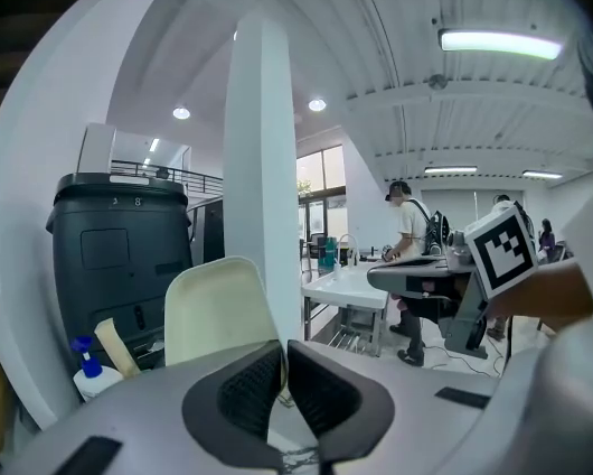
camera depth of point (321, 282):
1.11 m.
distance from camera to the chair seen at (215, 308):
0.12 m.
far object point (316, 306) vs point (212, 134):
Point (212, 134).
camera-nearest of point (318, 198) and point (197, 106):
Point (197, 106).
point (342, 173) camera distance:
5.49 m.
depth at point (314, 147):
5.69 m.
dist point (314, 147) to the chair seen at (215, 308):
6.48 m.
